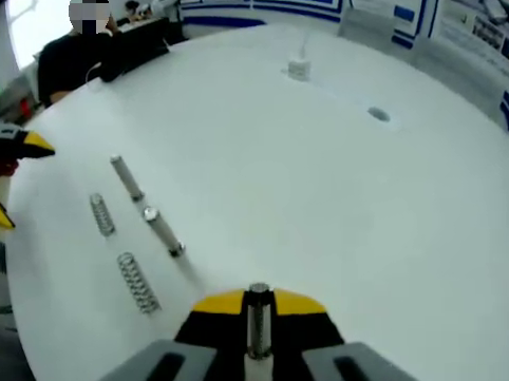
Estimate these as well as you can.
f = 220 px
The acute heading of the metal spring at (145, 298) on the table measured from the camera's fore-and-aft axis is 40 degrees.
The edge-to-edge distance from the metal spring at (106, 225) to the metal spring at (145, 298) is 0.035 m.
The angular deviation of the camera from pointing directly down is 38 degrees.
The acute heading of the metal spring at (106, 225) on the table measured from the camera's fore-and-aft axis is 44 degrees.
